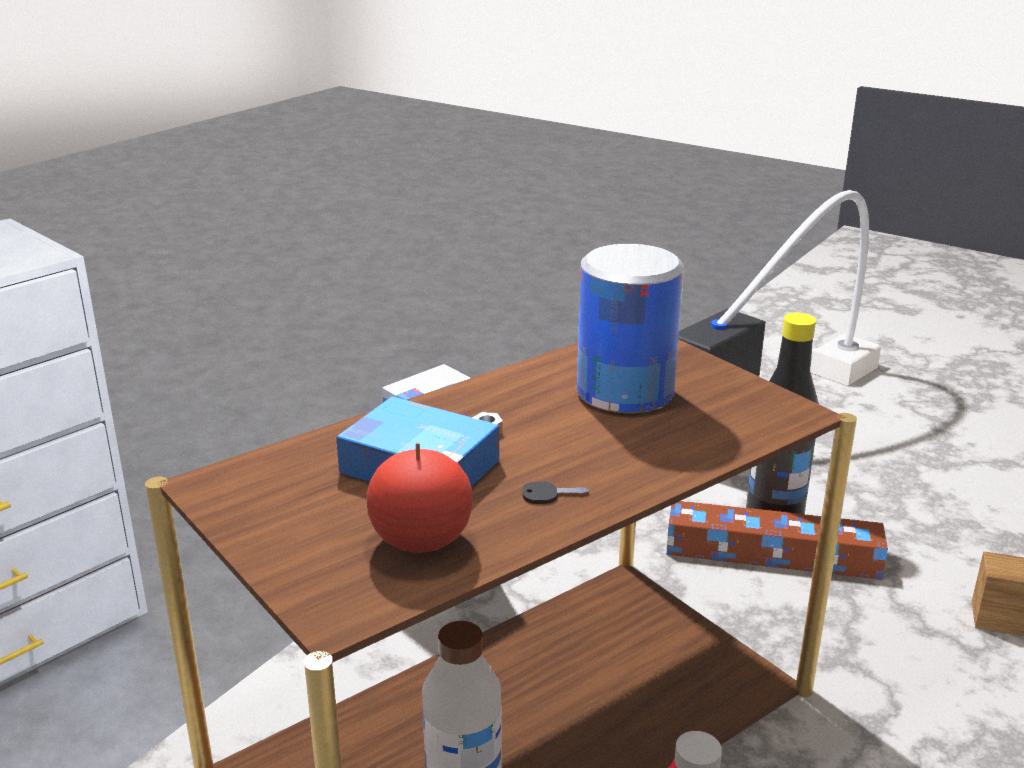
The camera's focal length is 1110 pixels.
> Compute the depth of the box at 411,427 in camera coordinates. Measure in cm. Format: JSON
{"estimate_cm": 74.4}
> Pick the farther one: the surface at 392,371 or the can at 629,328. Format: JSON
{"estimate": "surface at 392,371"}
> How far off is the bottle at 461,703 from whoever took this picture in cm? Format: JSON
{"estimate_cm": 74.9}
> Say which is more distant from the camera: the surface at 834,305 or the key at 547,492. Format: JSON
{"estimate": "surface at 834,305"}
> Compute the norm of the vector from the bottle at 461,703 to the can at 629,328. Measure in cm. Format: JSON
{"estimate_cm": 28.2}
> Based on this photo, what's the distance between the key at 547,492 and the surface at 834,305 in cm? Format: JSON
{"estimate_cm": 108.8}
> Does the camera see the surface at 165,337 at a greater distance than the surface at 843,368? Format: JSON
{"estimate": true}
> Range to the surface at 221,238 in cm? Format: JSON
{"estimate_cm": 431.2}
